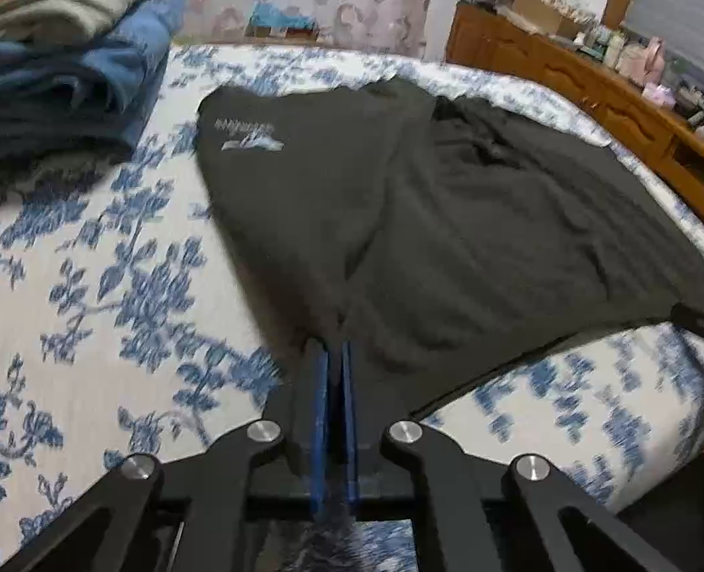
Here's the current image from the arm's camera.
Q1. Report the depth value at the floral bed cover at (45, 302). Use a full sentence.
A1. The camera sees the floral bed cover at (45, 302) at a depth of 136 millimetres.

